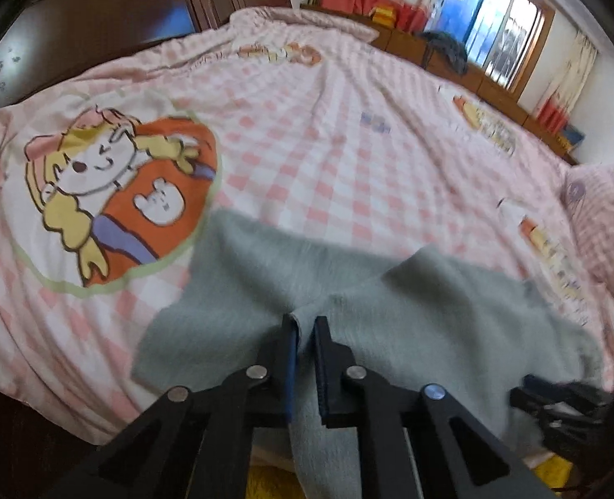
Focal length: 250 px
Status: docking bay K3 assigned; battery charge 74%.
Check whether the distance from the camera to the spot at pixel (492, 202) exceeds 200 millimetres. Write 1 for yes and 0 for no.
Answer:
1
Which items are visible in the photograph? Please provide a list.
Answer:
Bed, patterned bedding, fabric item, black grippers, window, curtain
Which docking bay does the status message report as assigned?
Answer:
The assigned docking bay is K3.
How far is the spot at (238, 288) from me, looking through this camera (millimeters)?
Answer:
141 millimetres.
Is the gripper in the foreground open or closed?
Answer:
Nearly closed
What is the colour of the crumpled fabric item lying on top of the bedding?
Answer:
Grey-green
